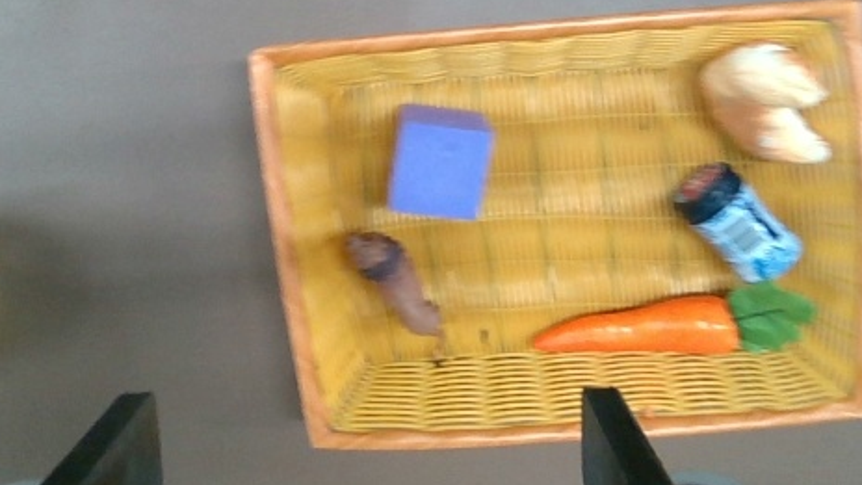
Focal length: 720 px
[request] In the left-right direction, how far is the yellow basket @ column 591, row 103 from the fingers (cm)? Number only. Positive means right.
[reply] +14
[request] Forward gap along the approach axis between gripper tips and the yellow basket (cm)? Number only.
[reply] 36
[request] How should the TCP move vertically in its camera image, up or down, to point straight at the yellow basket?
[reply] up
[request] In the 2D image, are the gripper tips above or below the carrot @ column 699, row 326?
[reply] below
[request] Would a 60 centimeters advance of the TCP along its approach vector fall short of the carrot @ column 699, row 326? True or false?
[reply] false
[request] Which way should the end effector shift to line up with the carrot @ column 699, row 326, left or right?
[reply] right
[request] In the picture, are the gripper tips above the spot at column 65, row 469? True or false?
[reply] true
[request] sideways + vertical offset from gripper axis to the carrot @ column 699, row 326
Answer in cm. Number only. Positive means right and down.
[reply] [+21, +11]
